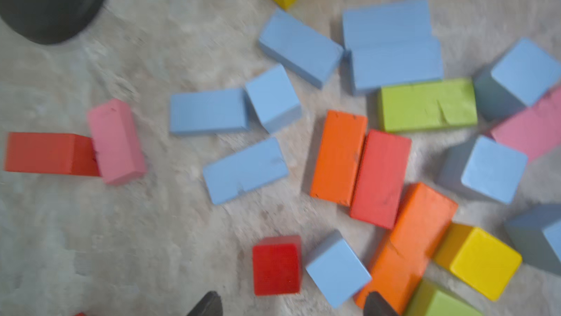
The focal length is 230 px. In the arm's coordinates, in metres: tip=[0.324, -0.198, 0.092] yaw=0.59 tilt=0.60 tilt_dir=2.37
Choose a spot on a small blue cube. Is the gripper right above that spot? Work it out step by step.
Small blue cube: pixel (336, 268)
Where the gripper would land: (306, 260)
Error right in the image ≈ 0.019 m
Error up in the image ≈ -0.003 m
Image right, in the arm's axes = (cos(yaw), sin(yaw)) = (cos(0.59), sin(0.59)) = (0.831, 0.556)
Image up, in the arm's axes = (-sin(yaw), cos(yaw)) = (-0.556, 0.831)
Move = error right × image right + error up × image up = 0.019 × (0.831, 0.556) + (-0.003) × (-0.556, 0.831) = (0.017, 0.008) m
Target = tip + move = (0.324, -0.198) + (0.017, 0.008) = (0.341, -0.190) m
Length of the move = √(0.017² + 0.008²) = 0.019 m
Lined up (within 0.02 m)? 0.019 < 0.02, so yes
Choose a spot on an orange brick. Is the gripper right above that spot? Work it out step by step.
Orange brick: pixel (409, 248)
Where the gripper would land: (306, 260)
Error right in the image ≈ 0.066 m
Error up in the image ≈ 0.007 m
Image right, in the arm's axes = (cos(yaw), sin(yaw)) = (cos(0.59), sin(0.59)) = (0.831, 0.556)
Image up, in the arm's axes = (-sin(yaw), cos(yaw)) = (-0.556, 0.831)
Move = error right × image right + error up × image up = 0.066 × (0.831, 0.556) + 0.007 × (-0.556, 0.831) = (0.051, 0.043) m
Target = tip + move = (0.324, -0.198) + (0.051, 0.043) = (0.375, -0.155) m
Length of the move = √(0.051² + 0.043²) = 0.067 m
Lined up (within 0.02 m)? 0.067 ≥ 0.02, so no
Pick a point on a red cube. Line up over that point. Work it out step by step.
Red cube: pixel (276, 265)
Where the gripper would land: (306, 260)
Error right in the image ≈ -0.018 m
Error up in the image ≈ -0.002 m
Image right, in the arm's axes = (cos(yaw), sin(yaw)) = (cos(0.59), sin(0.59)) = (0.831, 0.556)
Image up, in the arm's axes = (-sin(yaw), cos(yaw)) = (-0.556, 0.831)
Move = error right × image right + error up × image up = -0.018 × (0.831, 0.556) + (-0.002) × (-0.556, 0.831) = (-0.014, -0.012) m
Target = tip + move = (0.324, -0.198) + (-0.014, -0.012) = (0.310, -0.210) m
Length of the move = √((-0.014)² + (-0.012)²) = 0.018 m
Lined up before moving (within 0.02 m)? 0.018 < 0.02, so yes
